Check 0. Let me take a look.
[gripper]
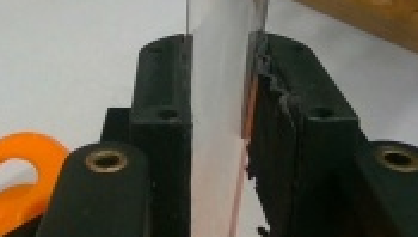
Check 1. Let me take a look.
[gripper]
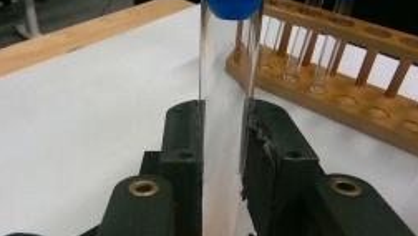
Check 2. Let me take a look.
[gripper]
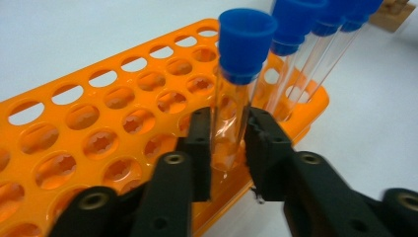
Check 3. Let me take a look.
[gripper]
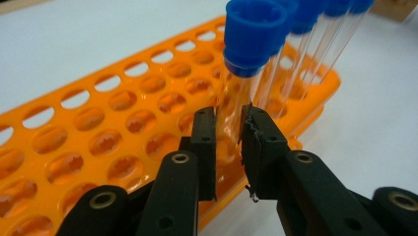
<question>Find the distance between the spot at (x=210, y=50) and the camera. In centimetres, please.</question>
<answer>I'd say 17.2 centimeters.</answer>
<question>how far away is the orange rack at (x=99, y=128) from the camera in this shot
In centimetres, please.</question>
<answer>12.6 centimeters, roughly.</answer>
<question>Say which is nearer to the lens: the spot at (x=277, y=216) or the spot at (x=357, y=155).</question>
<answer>The closer one is the spot at (x=277, y=216).</answer>
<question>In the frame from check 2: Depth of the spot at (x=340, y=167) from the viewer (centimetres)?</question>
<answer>16.5 centimeters.</answer>
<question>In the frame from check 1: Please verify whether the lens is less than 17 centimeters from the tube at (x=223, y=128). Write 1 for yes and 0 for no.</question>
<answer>1</answer>
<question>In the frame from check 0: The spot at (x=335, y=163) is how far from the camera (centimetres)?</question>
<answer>Maybe 8.1 centimeters.</answer>
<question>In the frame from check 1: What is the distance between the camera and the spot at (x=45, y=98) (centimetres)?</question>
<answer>That's 33.4 centimeters.</answer>
